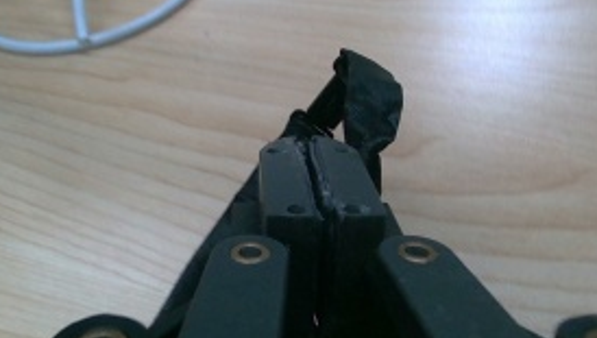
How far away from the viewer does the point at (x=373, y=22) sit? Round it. Around 22 cm.
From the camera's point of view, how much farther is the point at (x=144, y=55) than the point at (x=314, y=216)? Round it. Around 14 cm.
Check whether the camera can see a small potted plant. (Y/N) N.
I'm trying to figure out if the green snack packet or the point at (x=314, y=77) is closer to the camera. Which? Green snack packet not visible.
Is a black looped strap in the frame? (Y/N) Y.
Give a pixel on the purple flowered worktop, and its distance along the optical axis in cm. Can't see any purple flowered worktop.
